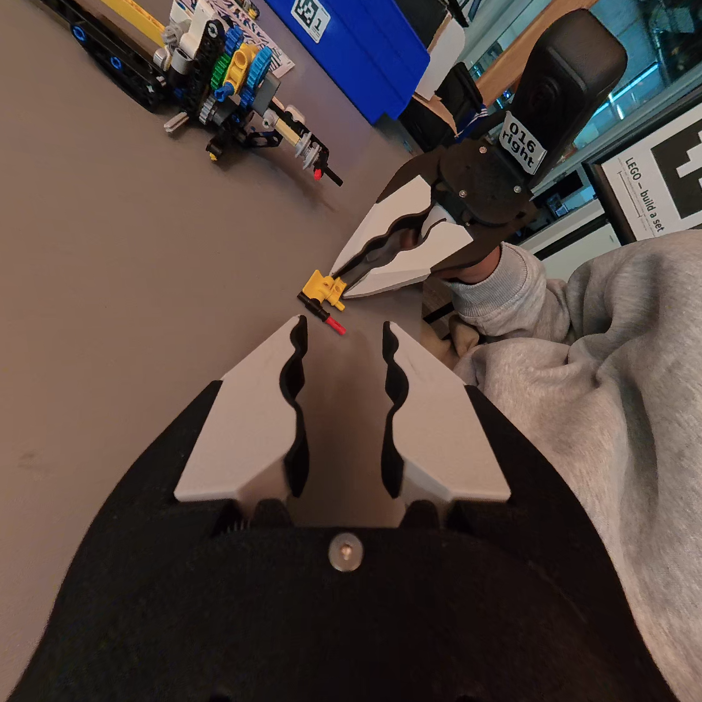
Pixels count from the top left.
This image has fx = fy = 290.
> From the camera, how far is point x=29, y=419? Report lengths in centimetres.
roughly 9 cm
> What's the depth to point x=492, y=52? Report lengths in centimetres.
roughly 440 cm
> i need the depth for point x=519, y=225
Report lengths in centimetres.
roughly 22 cm
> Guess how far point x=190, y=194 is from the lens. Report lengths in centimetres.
roughly 17 cm
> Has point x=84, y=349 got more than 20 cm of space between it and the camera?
no
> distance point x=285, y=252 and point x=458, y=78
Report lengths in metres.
roughly 2.22 m
